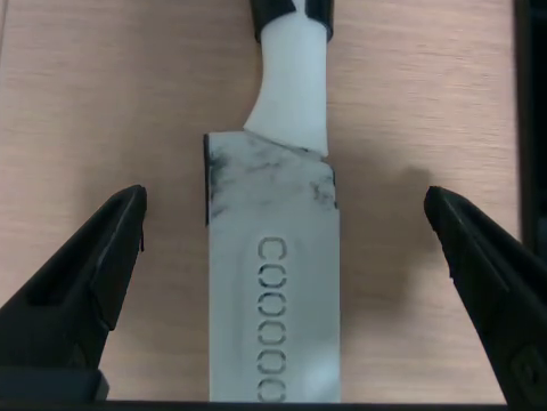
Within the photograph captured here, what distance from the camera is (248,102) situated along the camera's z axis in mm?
150

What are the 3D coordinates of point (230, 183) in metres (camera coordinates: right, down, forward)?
(-0.014, -0.007, 0.122)

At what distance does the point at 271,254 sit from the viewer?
11.8 cm

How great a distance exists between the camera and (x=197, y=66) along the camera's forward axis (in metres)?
0.15

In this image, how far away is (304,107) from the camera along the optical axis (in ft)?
0.43

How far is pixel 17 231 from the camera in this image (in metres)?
0.15

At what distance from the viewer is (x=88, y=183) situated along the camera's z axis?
0.15m

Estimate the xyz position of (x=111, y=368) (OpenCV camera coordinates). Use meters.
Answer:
(-0.064, 0.064, 0.145)

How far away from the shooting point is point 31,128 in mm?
143

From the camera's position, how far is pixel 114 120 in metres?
0.15

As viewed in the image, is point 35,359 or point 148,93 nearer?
point 35,359

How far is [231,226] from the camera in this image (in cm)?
12.0

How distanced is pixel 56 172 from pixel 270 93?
92mm

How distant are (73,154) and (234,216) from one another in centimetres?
7.6

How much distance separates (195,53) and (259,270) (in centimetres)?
9.0

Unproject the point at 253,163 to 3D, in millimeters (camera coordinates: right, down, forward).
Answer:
(-7, -14, 123)

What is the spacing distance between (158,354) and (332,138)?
0.11 m

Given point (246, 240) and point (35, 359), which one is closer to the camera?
point (35, 359)
